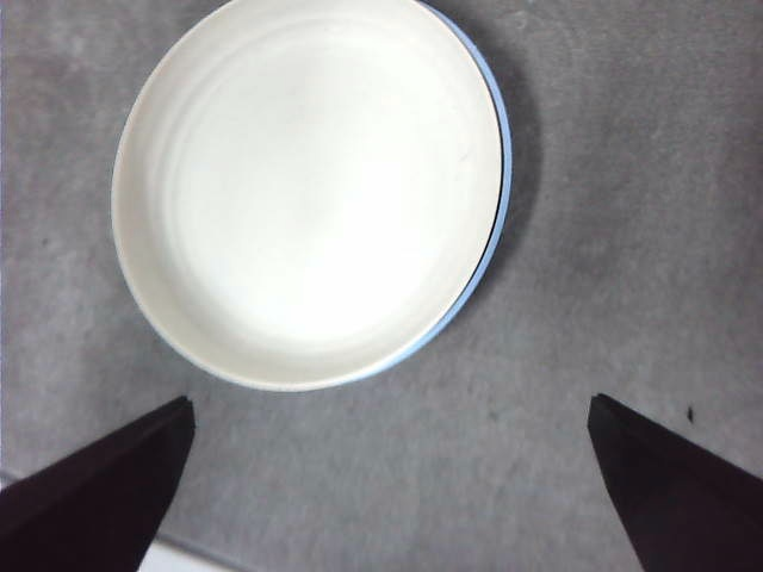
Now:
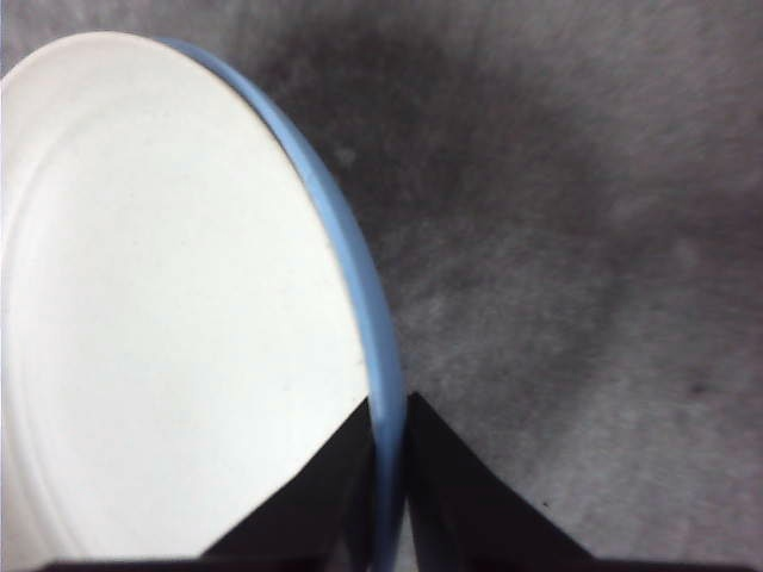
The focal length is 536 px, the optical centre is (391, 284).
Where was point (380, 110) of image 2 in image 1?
out of view
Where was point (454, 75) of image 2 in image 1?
out of view
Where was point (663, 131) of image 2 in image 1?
out of view
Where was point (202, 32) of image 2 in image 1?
out of view
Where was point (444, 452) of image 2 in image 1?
on the gripper
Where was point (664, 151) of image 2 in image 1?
out of view
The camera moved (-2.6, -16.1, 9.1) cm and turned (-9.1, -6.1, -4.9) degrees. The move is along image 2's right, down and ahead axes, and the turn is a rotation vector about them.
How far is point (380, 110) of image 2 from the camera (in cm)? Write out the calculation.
Match in image 1: out of view, so can't triangulate
Estimated depth ~ 20.9 cm
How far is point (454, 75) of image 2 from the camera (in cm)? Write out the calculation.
Match in image 1: out of view, so can't triangulate
Estimated depth ~ 19.6 cm
